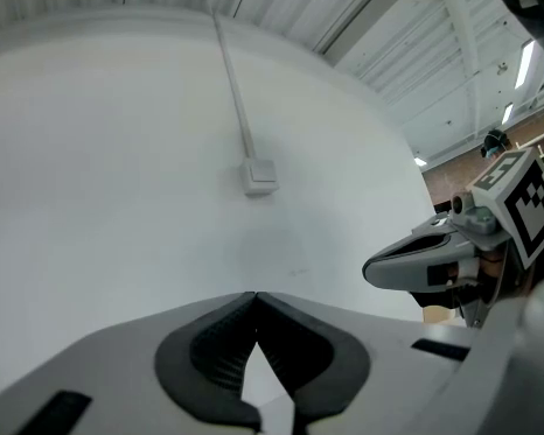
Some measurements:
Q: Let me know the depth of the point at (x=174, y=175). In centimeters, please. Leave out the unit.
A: 34.9
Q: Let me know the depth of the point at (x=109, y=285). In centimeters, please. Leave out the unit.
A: 23.5
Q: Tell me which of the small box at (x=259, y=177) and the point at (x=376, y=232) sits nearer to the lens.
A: small box at (x=259, y=177)
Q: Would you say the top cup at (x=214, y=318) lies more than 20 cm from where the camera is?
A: not in view
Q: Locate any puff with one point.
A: not in frame
